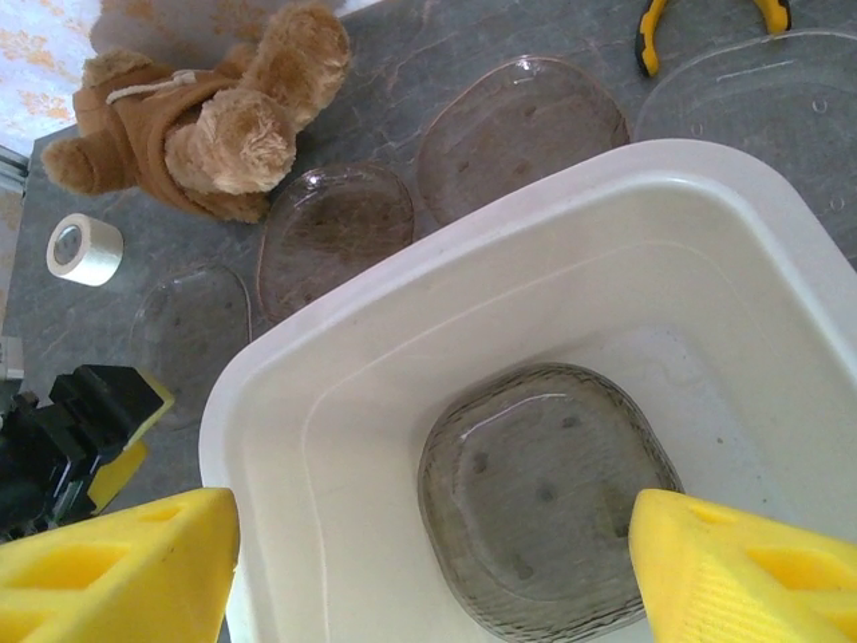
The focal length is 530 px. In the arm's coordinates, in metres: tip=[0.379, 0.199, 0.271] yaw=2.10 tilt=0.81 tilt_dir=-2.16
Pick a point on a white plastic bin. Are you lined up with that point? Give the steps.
White plastic bin: at (335, 442)
Spot straight below the gripper: (607, 470)
Gap right in the image ≈ -0.123 m
Gap up in the image ≈ 0.016 m
Image right, in the arm's axes = (cos(yaw), sin(yaw)) = (cos(2.10), sin(2.10)) = (-0.505, 0.863)
Image up, in the arm's axes = (-sin(yaw), cos(yaw)) = (-0.863, -0.505)
Move = gap right × image right + gap up × image up = -0.123 × (-0.505, 0.863) + 0.016 × (-0.863, -0.505) = (0.048, -0.114) m
New position = tip + move = (0.379, 0.199) + (0.048, -0.114) = (0.427, 0.085) m
Distance to move = √(0.048² + (-0.114)²) = 0.124 m
Lined up (within 0.02 m)? 0.124 ≥ 0.02, so no
